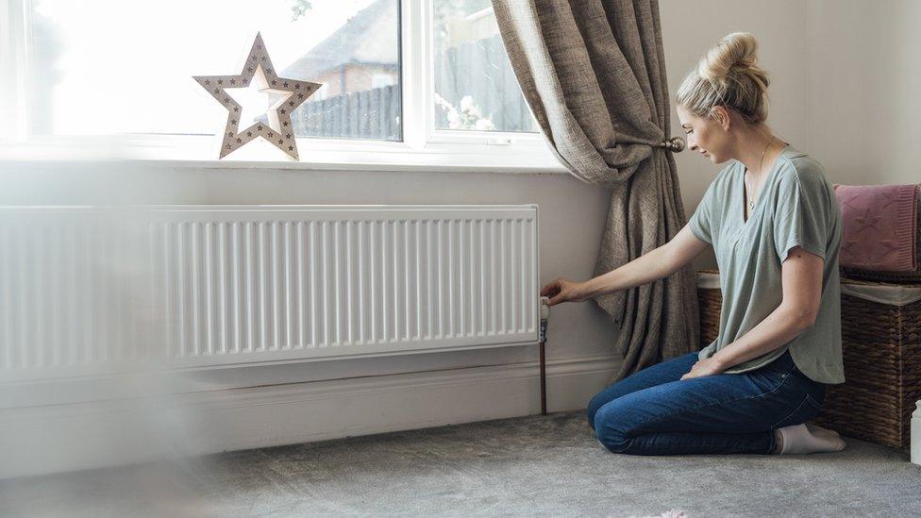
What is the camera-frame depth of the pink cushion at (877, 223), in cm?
192.6
